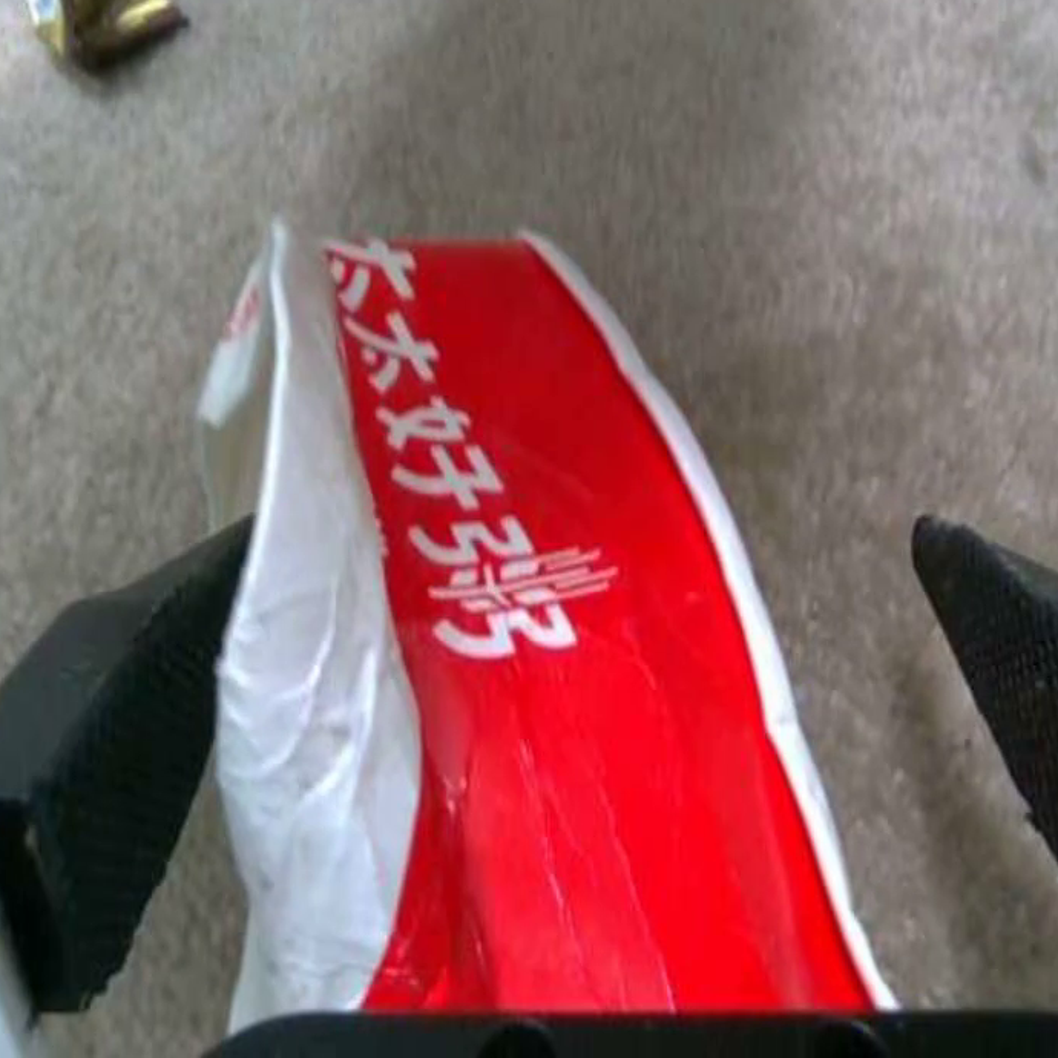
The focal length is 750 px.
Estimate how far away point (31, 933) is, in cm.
7.2
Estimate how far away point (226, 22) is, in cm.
25.0
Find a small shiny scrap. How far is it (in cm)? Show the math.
Position in the image: (100, 8)
Edge pixels: (29, 13), (183, 13)
Size in pixels = 183 - 29 = 154 px
Real size ~ 5.2 cm
Distance = focal length * real size / size in pixels = 750 * 5.2 / 154 = 25.3 cm
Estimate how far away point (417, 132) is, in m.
0.21
